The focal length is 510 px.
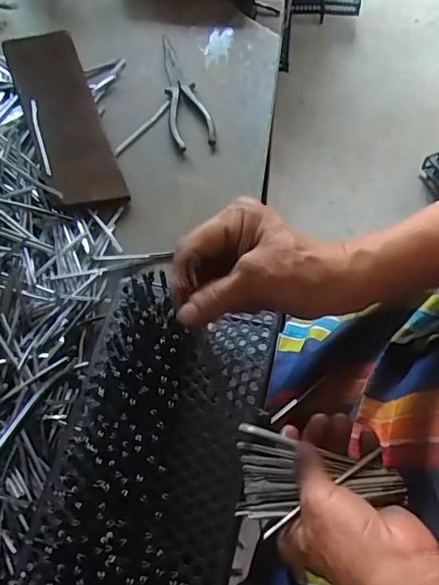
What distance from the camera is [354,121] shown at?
120.6 cm

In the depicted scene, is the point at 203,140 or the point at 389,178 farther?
the point at 389,178

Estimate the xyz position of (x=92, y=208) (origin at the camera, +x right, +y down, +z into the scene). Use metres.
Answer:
(-0.140, -0.093, 0.570)

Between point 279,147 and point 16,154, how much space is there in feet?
2.39

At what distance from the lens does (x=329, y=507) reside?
297mm

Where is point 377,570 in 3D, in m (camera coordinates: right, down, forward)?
(0.085, 0.149, 0.268)

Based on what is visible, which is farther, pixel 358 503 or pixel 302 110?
pixel 302 110

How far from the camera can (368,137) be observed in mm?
1195

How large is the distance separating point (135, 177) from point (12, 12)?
34.2 centimetres

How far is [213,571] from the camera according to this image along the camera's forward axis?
34.4 cm

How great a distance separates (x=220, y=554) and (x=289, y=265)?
0.21 m

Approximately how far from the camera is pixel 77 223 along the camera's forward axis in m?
0.57

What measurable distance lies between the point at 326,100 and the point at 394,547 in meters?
1.15

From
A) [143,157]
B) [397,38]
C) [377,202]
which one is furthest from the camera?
[397,38]

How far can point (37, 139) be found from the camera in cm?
59.2

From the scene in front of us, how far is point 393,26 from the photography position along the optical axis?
4.428 feet

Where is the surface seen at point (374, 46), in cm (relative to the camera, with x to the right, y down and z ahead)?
(39.8, -62.9, 132.2)

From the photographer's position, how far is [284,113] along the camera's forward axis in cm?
121.6

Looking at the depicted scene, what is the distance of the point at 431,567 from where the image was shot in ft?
0.89

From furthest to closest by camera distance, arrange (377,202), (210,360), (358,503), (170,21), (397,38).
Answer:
(397,38), (377,202), (170,21), (210,360), (358,503)

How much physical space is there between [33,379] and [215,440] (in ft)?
0.59

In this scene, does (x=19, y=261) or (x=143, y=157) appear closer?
(x=19, y=261)

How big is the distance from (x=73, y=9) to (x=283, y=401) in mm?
606
